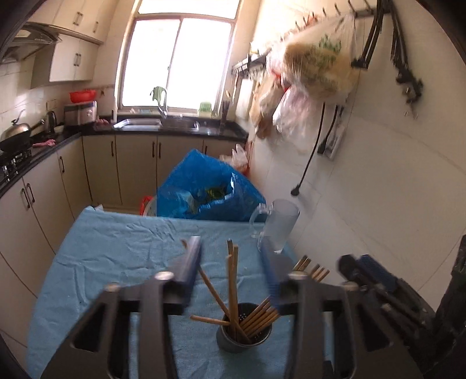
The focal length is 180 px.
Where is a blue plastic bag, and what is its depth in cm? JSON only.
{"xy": [183, 195], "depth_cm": 75.9}
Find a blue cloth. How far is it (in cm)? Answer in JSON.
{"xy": [105, 247], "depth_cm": 38.1}
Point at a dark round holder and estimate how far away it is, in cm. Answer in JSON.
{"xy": [225, 342], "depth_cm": 22.2}
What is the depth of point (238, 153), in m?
1.192
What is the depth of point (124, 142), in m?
1.207
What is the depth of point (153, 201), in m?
0.845
